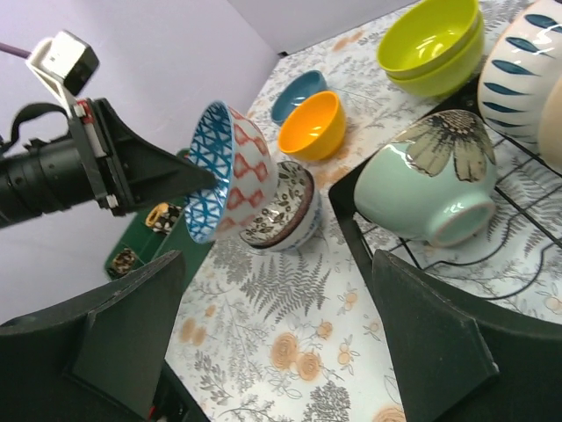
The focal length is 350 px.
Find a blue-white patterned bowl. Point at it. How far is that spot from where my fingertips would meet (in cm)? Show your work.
Where the fingertips would meet: at (278, 259), depth ≈ 14.9 cm
Blue-white patterned bowl: at (247, 167), depth ≈ 24.5 cm
Ahead = object depth − fingertip depth = 24.5 − 14.9 = 9.6 cm
Right of the fingertips ≈ -2.3 cm
Down from the fingertips ≈ -5.3 cm
Distance = √(ahead² + right² + down²) = √(9.6² + (-2.3)² + (-5.3)²) = 11.2 cm
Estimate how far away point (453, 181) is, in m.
0.24
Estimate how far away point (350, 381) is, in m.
0.31
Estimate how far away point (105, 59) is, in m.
0.69
